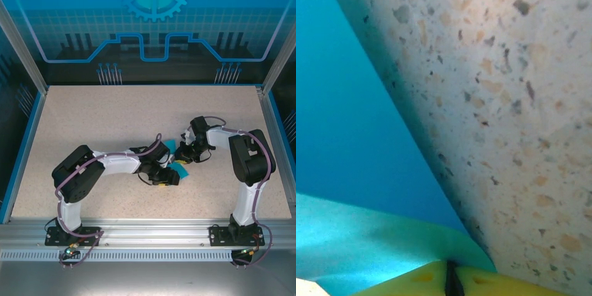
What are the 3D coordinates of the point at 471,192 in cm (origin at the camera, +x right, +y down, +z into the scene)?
(0.7, 1.1, 7.3)

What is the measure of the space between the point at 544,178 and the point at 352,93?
0.045 meters

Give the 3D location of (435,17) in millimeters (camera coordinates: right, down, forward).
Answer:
(-2, -25, 60)

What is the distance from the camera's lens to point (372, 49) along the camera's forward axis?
76 millimetres

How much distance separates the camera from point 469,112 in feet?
0.210

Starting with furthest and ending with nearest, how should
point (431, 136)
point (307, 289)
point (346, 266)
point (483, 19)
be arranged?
1. point (307, 289)
2. point (346, 266)
3. point (431, 136)
4. point (483, 19)

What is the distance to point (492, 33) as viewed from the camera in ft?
0.177

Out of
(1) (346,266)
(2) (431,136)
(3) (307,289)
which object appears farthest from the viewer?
(3) (307,289)

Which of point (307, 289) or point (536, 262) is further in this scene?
point (307, 289)

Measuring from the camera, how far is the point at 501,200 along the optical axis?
0.067m

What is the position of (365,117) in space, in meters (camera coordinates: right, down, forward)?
(-0.018, -0.007, 0.070)

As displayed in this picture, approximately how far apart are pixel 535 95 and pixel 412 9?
0.031 metres

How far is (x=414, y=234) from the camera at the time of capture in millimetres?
77

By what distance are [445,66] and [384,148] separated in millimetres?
23

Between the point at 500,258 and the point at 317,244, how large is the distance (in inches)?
2.06

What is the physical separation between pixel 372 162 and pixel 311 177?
0.043 feet

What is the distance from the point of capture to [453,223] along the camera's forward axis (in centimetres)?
7.4

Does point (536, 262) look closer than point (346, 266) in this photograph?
Yes

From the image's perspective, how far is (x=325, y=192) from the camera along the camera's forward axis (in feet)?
0.220

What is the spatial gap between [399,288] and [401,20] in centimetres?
6.0

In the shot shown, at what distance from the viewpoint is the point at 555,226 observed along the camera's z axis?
0.199ft

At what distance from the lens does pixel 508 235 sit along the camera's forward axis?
0.231 feet

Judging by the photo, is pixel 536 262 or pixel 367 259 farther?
pixel 367 259
